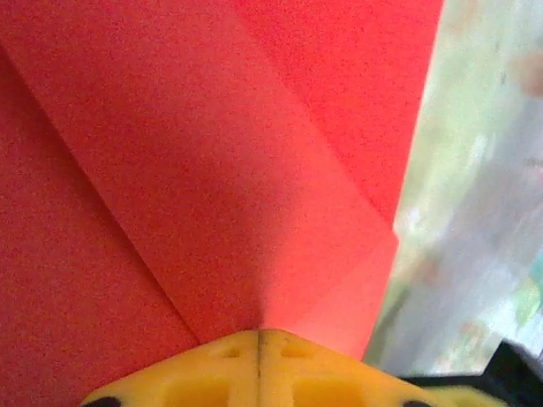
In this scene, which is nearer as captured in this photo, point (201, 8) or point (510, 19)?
point (201, 8)

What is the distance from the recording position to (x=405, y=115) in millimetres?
96

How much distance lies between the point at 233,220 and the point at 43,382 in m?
0.035

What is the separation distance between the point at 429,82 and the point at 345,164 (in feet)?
0.120

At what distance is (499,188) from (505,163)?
0.013 m

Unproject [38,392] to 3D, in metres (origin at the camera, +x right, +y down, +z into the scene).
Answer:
(-0.032, 0.026, 0.061)

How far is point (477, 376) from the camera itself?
0.539ft

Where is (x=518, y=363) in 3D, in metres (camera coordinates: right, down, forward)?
(0.094, 0.061, 0.178)

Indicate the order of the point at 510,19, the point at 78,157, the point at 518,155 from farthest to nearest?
the point at 518,155, the point at 510,19, the point at 78,157

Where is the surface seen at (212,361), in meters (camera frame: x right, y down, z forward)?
(-0.010, 0.026, 0.076)

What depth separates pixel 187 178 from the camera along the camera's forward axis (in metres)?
0.062

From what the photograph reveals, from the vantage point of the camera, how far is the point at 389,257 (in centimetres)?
11.7

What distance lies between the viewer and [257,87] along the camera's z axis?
0.064m

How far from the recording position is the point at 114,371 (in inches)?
2.71

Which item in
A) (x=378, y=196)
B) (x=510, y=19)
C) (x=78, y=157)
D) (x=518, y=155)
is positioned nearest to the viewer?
(x=78, y=157)

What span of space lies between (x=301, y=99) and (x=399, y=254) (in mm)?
77

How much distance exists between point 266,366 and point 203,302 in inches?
0.58

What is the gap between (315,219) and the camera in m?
0.086

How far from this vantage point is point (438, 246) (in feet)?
0.514

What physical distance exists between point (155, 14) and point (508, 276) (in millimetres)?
270

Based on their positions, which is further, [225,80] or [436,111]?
[436,111]

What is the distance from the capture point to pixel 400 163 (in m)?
0.103
